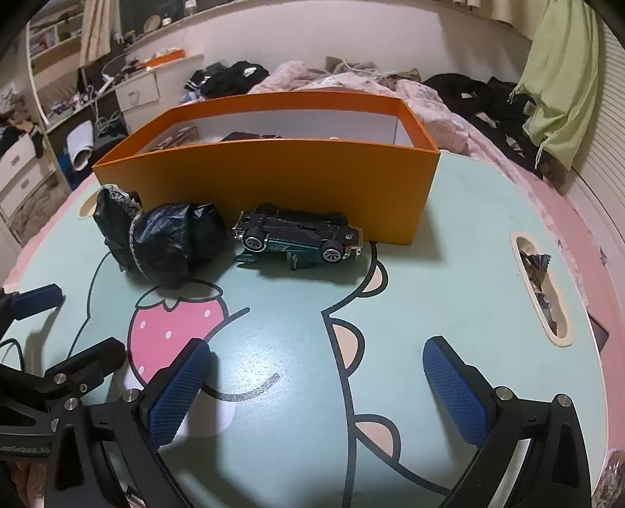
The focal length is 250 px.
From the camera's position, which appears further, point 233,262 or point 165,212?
point 233,262

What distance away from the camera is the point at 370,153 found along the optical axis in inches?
4.52

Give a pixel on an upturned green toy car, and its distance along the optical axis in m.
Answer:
(300, 239), 0.129 m

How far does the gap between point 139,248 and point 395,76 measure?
1193mm

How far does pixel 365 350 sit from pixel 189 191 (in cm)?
13.9

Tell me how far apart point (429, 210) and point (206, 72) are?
1498mm

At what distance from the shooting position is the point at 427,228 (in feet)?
0.553

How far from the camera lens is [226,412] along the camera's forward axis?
0.300 ft

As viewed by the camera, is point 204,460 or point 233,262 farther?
point 233,262

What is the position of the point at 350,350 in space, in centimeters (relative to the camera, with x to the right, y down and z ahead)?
(1.8, 4.5, 11.2)

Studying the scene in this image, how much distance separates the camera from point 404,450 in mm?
78

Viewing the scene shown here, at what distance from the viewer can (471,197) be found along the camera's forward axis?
0.647ft

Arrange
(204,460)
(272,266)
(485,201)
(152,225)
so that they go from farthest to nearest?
(485,201), (272,266), (152,225), (204,460)

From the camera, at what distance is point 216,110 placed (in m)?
0.216

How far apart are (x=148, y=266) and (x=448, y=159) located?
0.306 meters

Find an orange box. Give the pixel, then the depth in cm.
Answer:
(275,190), 13.9 cm

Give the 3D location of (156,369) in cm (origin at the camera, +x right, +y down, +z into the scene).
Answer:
(-8.2, 5.8, 10.3)

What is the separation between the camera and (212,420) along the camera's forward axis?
0.291 feet

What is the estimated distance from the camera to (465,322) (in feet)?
0.386
